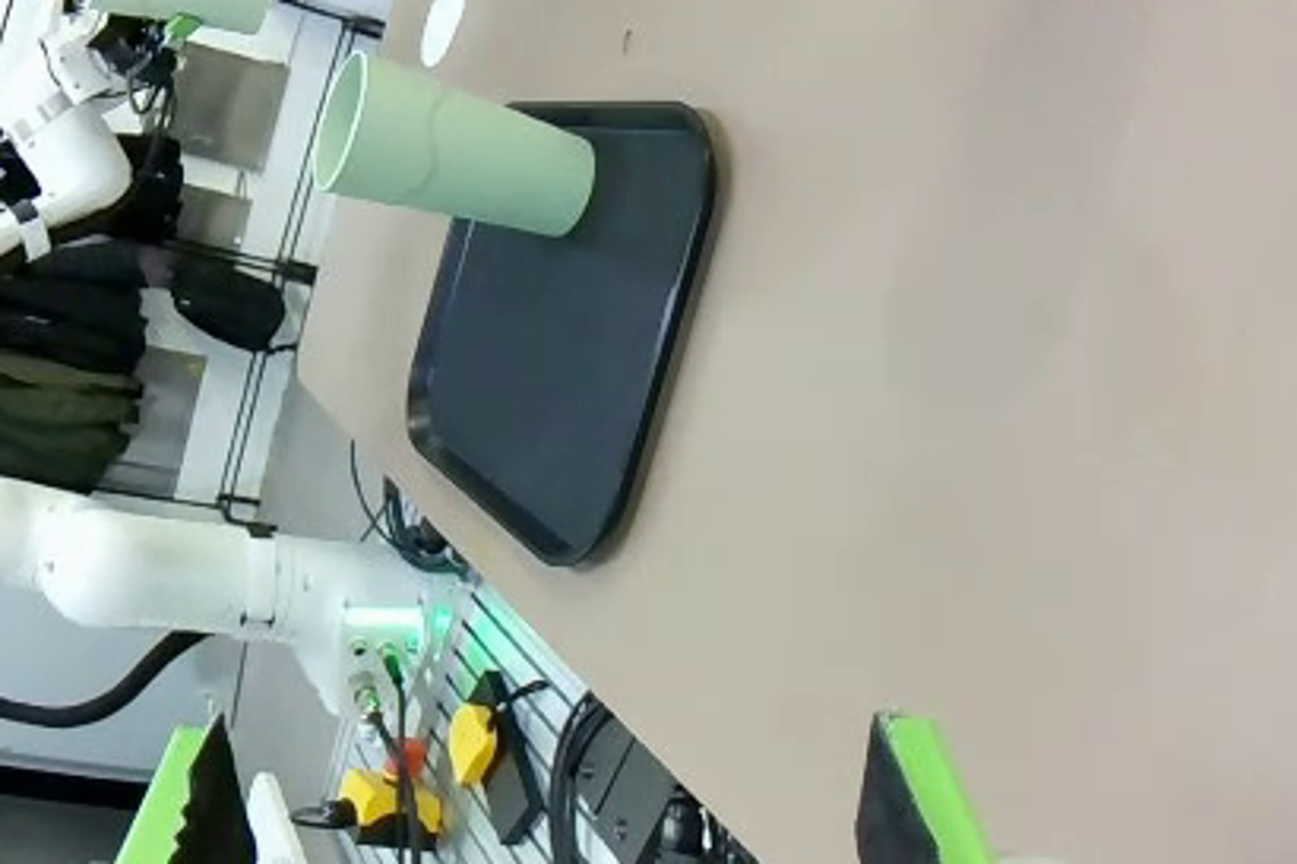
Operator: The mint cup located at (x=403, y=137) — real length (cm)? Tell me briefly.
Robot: Roughly 17.1 cm at its longest.
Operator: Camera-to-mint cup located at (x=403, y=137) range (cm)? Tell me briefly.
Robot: Close to 62.8 cm.
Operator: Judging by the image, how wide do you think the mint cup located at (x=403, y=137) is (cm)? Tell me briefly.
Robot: Approximately 6.9 cm.
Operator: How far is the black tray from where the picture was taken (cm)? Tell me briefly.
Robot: About 71.3 cm from the camera.
